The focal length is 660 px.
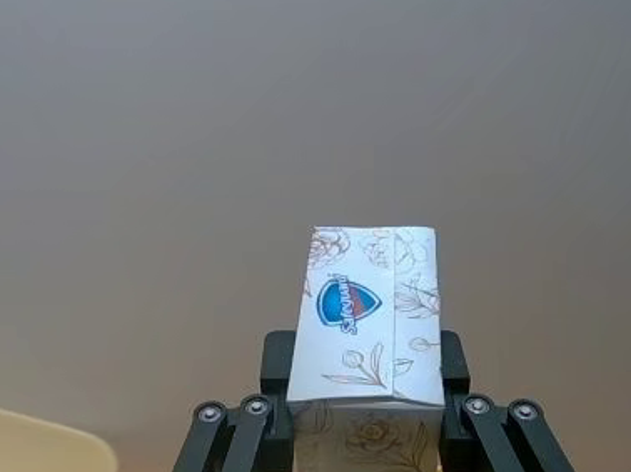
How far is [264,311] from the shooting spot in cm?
41.6

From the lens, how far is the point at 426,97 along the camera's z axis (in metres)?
0.350

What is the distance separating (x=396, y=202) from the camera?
0.371 m

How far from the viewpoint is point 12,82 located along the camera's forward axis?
16.42 inches

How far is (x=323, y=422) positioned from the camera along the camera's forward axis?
0.151 meters

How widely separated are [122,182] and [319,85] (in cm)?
14.4

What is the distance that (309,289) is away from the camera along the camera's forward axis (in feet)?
0.542

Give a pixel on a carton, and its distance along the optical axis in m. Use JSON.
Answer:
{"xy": [371, 301], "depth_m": 0.163}

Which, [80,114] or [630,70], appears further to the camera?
[80,114]

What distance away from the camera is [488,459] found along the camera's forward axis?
139 mm

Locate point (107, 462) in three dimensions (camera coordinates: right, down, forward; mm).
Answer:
(-145, 158, 459)

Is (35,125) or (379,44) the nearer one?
(379,44)

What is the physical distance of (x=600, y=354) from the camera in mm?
366

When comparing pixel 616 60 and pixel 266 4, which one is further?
pixel 266 4

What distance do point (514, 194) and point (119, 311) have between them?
268mm

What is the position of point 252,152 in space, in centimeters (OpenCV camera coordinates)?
(-3.7, -4.9, 38.6)

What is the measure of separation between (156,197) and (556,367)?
0.261 meters
